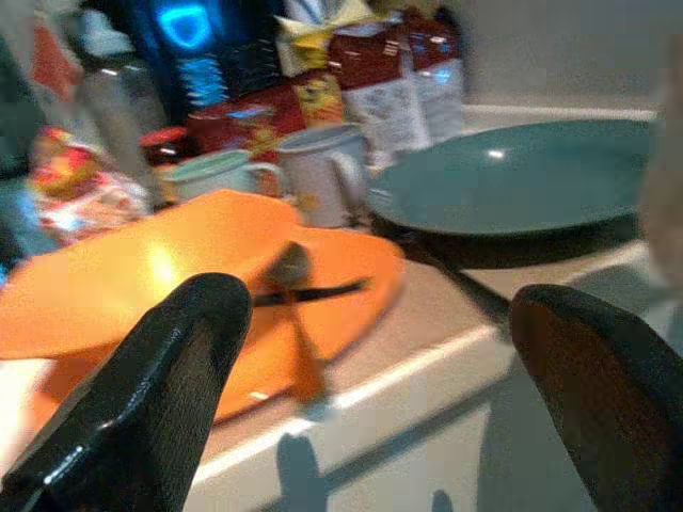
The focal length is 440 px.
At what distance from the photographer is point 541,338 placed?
89 mm

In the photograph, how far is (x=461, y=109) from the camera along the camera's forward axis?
564mm

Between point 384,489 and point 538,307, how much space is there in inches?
8.06

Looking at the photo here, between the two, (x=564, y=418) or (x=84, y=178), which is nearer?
(x=564, y=418)

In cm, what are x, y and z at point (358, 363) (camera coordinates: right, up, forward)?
(0.6, -5.4, 22.0)

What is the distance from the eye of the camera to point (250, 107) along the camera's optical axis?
0.494 metres

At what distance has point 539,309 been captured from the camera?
89mm

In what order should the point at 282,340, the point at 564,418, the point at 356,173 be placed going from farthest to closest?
the point at 356,173 → the point at 282,340 → the point at 564,418

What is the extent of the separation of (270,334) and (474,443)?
145 mm

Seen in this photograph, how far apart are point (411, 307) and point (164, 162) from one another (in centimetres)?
39.5

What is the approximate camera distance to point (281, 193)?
1.381 ft

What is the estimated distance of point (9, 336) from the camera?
0.706ft

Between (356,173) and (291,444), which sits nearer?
(291,444)

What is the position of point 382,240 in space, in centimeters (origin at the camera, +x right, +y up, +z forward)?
(2.6, 1.1, 30.5)

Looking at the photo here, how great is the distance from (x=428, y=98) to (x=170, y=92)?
1.166 ft

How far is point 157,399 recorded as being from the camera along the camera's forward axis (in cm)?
6.2

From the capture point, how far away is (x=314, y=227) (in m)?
0.371

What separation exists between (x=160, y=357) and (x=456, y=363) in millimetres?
180

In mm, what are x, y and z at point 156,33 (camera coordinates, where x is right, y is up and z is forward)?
(-262, 308, 597)

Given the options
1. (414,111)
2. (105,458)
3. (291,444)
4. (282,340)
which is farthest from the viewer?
(414,111)

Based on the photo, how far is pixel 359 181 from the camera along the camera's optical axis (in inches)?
14.25

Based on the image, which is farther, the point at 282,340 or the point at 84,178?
the point at 84,178

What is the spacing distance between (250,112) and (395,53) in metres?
0.185
